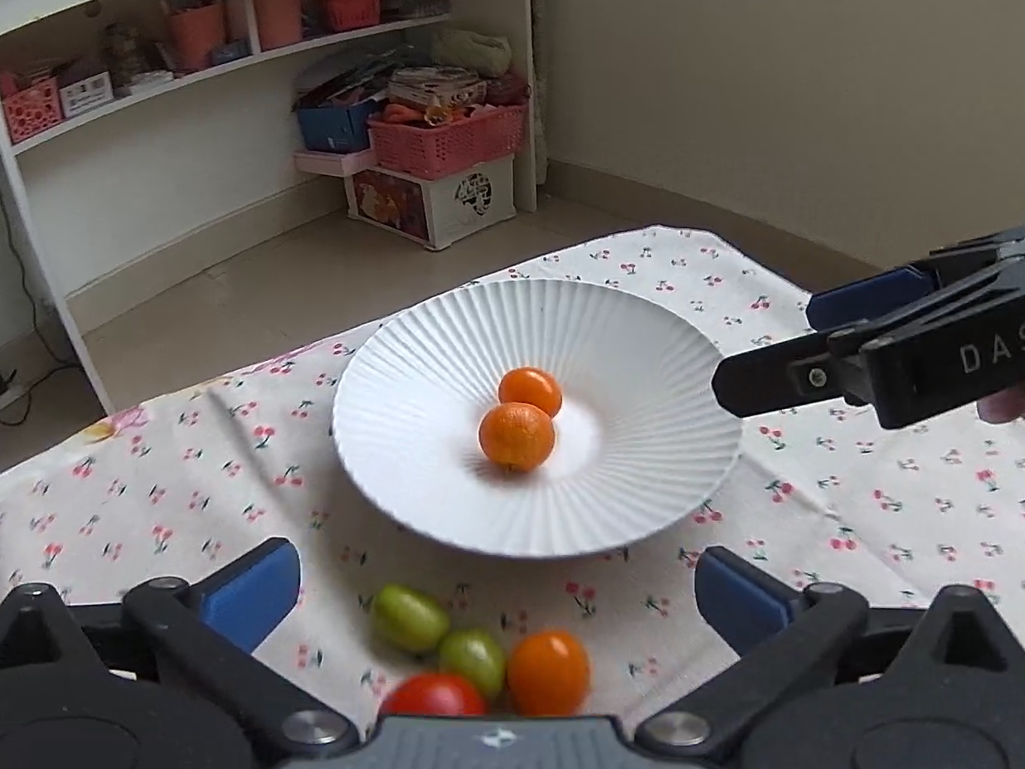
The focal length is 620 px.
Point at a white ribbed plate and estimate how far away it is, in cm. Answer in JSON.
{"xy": [648, 442], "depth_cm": 31.7}
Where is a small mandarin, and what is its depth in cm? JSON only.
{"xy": [523, 386], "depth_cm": 33.7}
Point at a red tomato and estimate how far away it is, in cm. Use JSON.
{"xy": [431, 693], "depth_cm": 20.2}
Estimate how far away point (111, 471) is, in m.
0.326
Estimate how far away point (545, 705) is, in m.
0.215
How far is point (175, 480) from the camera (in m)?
0.322
